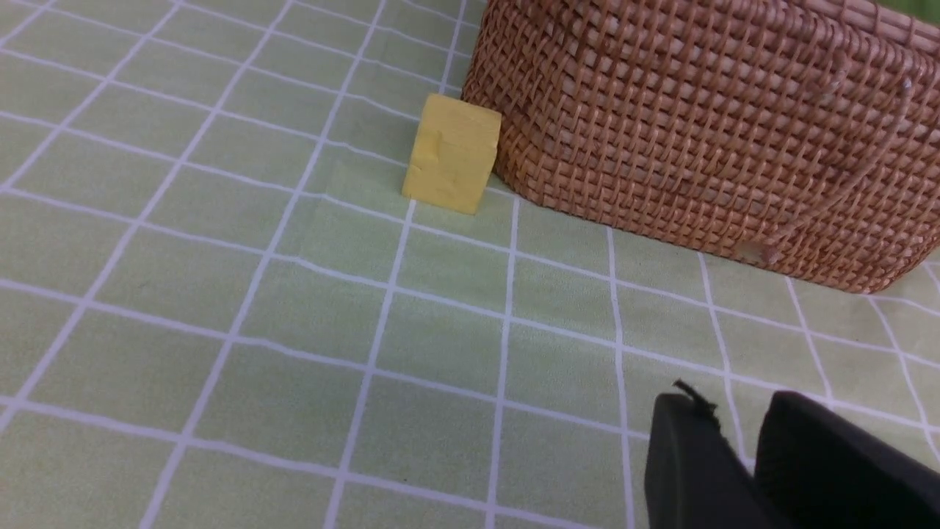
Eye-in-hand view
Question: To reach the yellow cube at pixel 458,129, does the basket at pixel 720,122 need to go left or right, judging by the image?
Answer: Left.

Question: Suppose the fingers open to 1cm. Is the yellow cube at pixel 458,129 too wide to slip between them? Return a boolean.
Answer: True

